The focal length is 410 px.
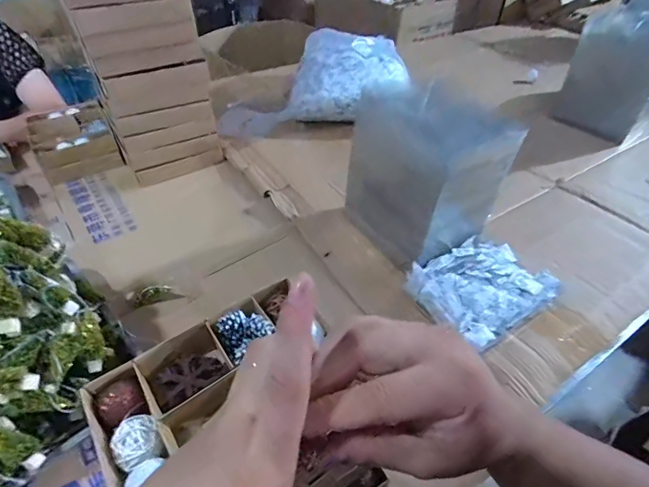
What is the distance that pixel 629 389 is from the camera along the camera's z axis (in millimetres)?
1275

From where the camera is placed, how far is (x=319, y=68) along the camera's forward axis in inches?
40.98

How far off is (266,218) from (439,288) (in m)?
0.378

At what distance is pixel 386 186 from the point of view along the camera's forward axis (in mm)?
695

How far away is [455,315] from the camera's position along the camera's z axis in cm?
62.4

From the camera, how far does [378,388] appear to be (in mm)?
198

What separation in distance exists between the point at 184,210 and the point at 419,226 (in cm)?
47.0

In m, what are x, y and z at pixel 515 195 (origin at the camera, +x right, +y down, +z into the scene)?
(0.457, -0.115, 0.978)

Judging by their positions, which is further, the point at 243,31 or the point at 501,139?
the point at 243,31

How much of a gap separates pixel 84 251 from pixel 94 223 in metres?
0.084

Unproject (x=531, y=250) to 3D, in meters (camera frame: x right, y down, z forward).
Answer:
(0.524, 0.017, 1.037)

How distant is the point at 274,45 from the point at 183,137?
1127mm

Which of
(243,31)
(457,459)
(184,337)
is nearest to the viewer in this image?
(457,459)

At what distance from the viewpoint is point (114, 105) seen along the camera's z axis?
0.809m

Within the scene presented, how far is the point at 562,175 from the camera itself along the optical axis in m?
1.015

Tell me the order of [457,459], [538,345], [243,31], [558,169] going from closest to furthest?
[457,459] < [538,345] < [558,169] < [243,31]

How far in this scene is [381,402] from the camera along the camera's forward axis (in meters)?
0.196

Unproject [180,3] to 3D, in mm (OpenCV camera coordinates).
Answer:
(-264, -440, 751)

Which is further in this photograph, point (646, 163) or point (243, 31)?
point (243, 31)

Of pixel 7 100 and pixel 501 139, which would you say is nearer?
pixel 501 139

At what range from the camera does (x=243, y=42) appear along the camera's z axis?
1848 millimetres

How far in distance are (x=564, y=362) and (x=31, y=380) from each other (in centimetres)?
71.4

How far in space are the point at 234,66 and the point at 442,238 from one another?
1492 mm
